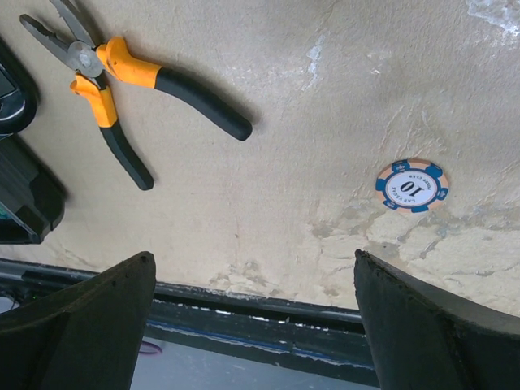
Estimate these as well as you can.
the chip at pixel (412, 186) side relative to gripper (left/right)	right
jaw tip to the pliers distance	14.9 cm
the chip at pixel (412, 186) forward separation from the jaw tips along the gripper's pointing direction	6.4 cm
